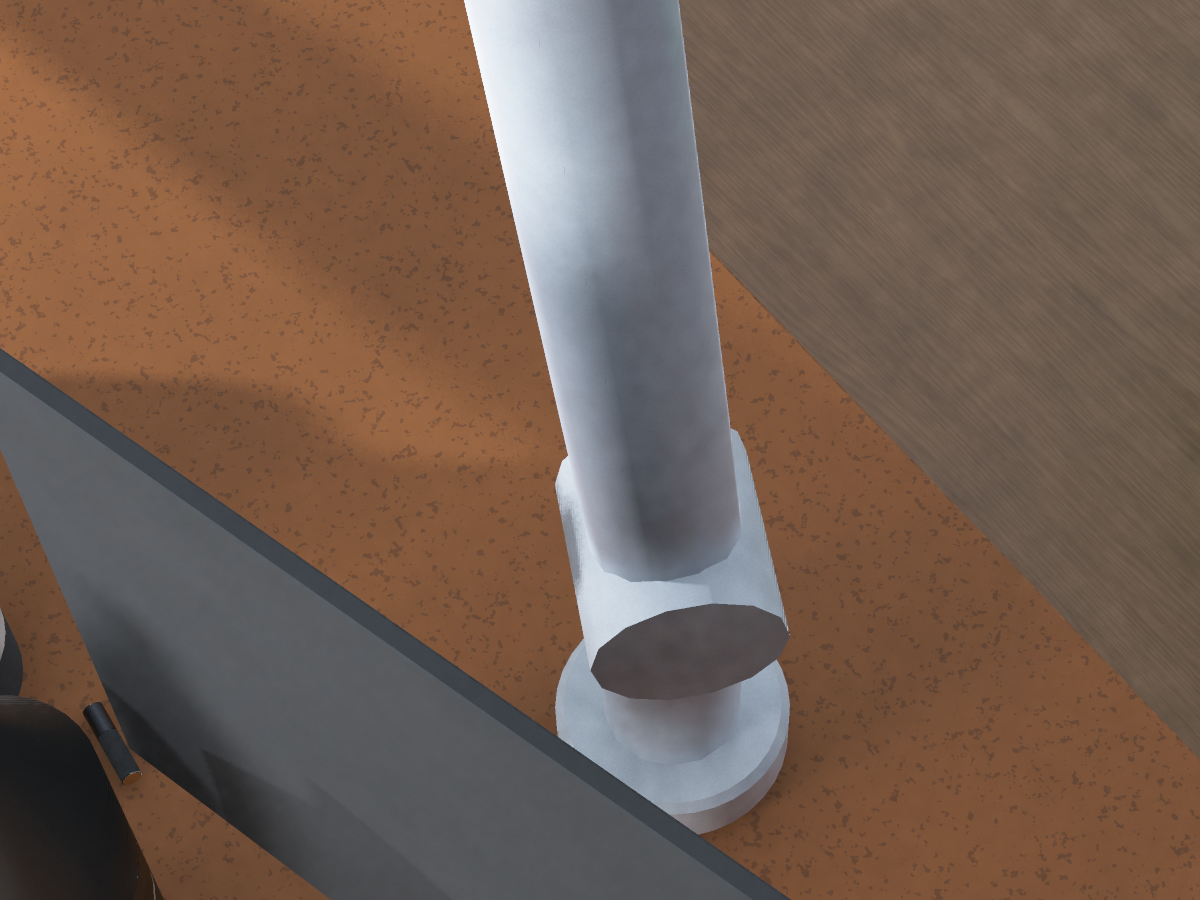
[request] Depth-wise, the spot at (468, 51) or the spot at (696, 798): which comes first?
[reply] the spot at (696, 798)
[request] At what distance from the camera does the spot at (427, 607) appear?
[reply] 132 cm
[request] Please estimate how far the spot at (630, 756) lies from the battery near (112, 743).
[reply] 25 cm
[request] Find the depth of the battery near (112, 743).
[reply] 128 cm
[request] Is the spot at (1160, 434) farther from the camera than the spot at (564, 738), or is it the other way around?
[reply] the spot at (1160, 434)
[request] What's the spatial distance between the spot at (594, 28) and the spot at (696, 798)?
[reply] 53 cm
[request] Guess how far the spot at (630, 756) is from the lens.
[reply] 124 cm
